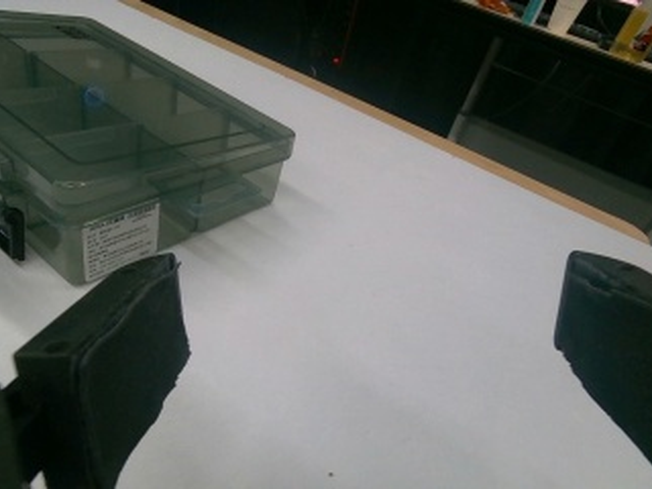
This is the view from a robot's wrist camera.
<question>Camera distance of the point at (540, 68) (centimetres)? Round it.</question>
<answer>It's 151 centimetres away.</answer>
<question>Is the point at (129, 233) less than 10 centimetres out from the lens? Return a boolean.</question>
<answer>False</answer>
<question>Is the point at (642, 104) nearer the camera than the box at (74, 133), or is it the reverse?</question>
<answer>The box at (74, 133) is closest.</answer>
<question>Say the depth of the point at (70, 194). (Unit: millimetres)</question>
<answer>It's about 161 millimetres away.</answer>
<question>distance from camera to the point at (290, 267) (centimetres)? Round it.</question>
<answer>Estimated at 23 centimetres.</answer>
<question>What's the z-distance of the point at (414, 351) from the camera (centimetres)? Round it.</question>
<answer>I'd estimate 21 centimetres.</answer>
